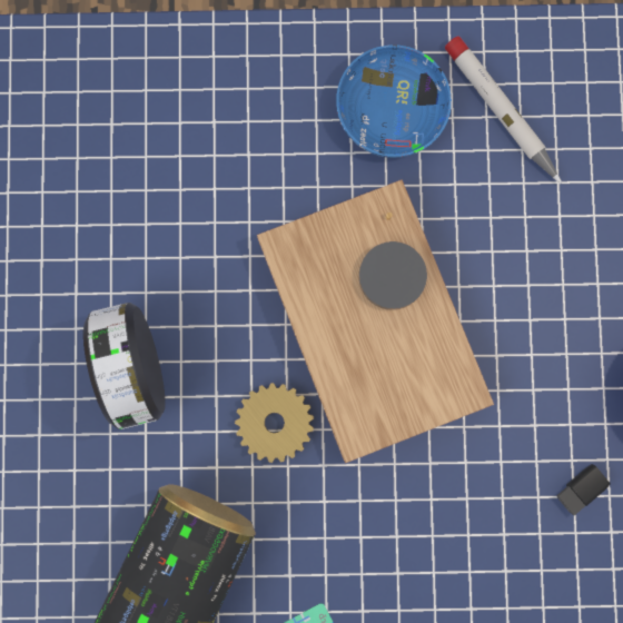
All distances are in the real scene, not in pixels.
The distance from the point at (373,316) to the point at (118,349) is 7.2 inches.
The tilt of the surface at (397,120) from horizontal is 0 degrees.
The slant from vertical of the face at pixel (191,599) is 61 degrees.
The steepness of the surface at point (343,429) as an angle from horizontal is 0 degrees.
